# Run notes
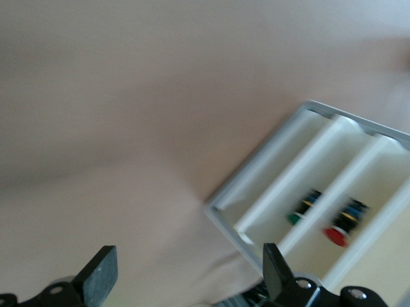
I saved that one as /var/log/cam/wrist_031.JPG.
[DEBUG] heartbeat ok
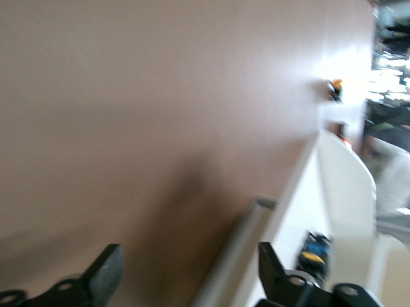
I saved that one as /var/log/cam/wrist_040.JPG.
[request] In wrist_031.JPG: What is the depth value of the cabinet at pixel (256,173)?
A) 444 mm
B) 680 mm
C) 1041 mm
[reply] A
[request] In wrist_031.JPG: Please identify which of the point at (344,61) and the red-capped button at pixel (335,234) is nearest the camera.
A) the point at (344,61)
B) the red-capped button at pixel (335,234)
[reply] B
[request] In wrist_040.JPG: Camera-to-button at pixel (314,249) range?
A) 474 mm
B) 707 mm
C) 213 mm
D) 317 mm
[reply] D
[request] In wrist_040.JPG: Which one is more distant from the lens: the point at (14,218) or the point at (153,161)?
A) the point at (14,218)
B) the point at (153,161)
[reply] B
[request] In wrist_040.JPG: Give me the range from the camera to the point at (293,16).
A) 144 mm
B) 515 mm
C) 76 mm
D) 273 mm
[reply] B
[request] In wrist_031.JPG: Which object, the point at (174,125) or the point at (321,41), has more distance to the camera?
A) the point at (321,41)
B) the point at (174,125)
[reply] A
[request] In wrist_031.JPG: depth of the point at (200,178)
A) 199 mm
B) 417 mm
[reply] B
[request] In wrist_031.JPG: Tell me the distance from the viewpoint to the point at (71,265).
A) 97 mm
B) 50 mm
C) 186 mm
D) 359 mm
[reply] D
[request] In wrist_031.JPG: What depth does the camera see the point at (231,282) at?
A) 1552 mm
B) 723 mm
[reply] B
